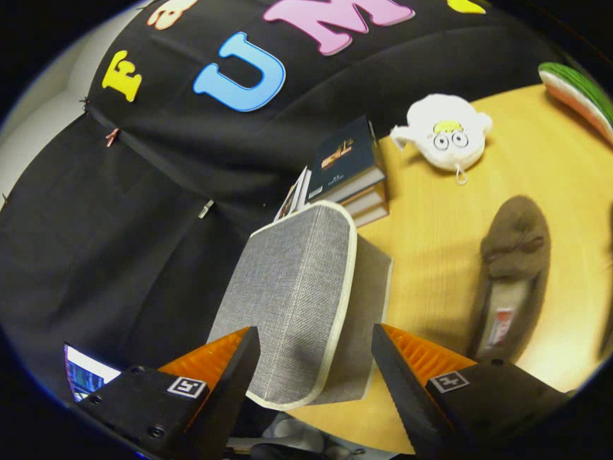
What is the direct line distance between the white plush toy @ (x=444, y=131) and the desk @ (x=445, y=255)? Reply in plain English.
The distance is about 24.0 cm.
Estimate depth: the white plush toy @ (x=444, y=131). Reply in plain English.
Maybe 30.9 cm.
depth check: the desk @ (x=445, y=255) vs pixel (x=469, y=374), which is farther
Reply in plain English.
The desk @ (x=445, y=255) is more distant.
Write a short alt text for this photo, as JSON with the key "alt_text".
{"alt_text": "A robot gripper near a grey fabric box on a wooden table with books, a white plush toy and a brown shoe, in front of a black cloth with colorful letters"}
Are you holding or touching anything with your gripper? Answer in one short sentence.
Your open fingers are on either side of the grey fabric box, but it isn't clear whether they touch it.
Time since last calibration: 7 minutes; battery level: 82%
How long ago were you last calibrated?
7 minutes ago
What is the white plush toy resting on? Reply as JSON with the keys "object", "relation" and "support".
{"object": "white plush toy", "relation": "on", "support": "wooden table"}
